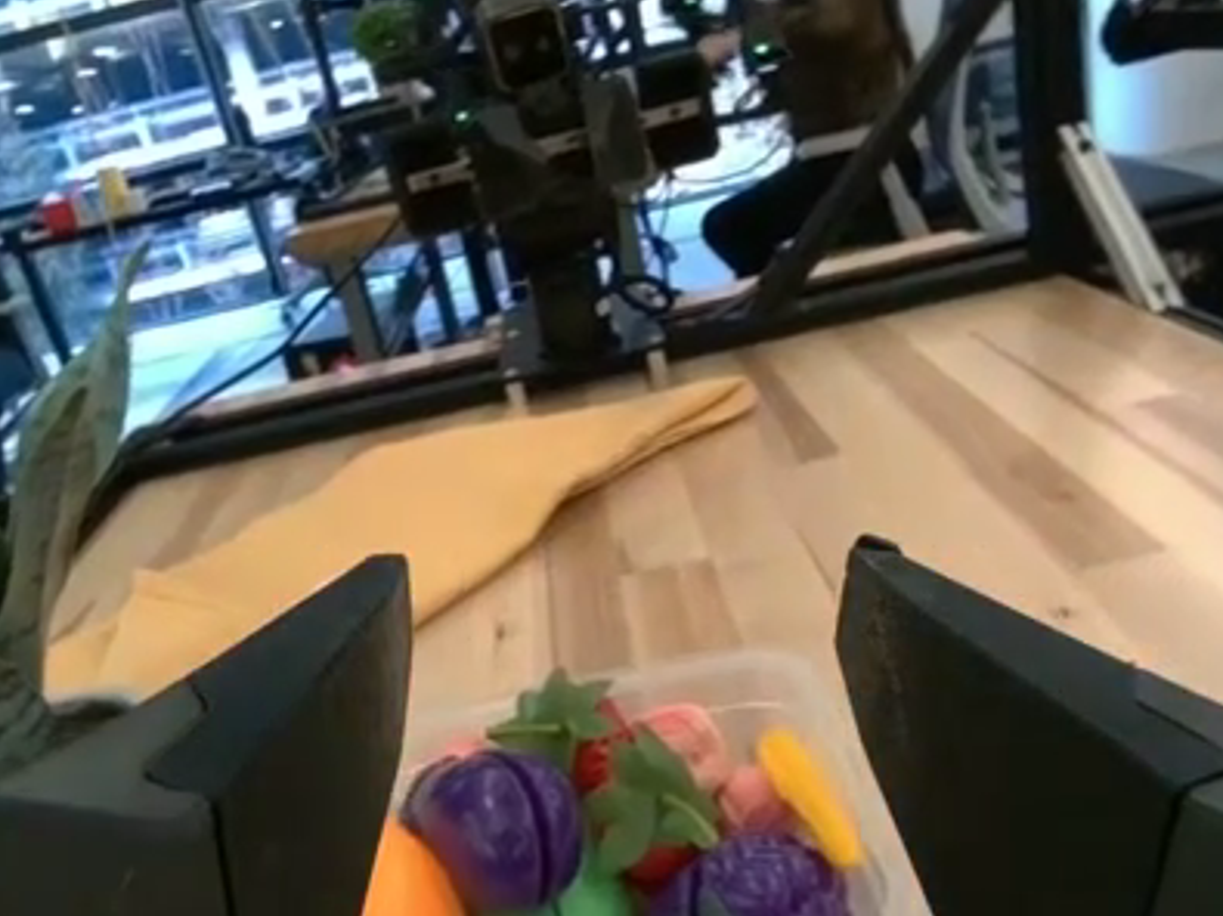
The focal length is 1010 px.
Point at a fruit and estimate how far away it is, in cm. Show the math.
Location: (490, 806)
Edge pixels: (455, 760), (556, 893)
Size in pixels = sqrt((556 - 455)^2 + (893 - 760)^2) = 167 px
Actual size ≈ 4.0 cm
Depth = focal length * actual size / size in pixels = 1010 * 4.0 / 167 = 24.2 cm
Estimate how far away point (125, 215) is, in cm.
406.7
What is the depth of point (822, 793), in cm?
27.2
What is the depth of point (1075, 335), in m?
0.627
